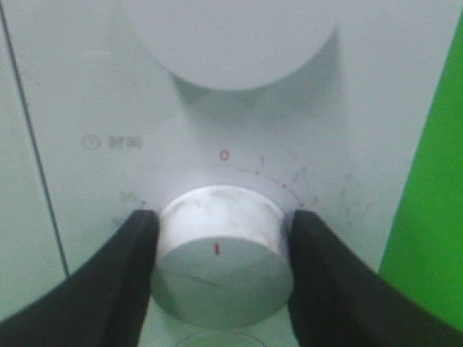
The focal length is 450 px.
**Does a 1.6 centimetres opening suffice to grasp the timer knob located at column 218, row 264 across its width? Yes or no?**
No.

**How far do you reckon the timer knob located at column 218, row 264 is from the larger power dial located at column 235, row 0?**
Somewhere around 6.3 centimetres.

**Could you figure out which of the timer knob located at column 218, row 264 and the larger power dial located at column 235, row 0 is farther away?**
It would be the timer knob.

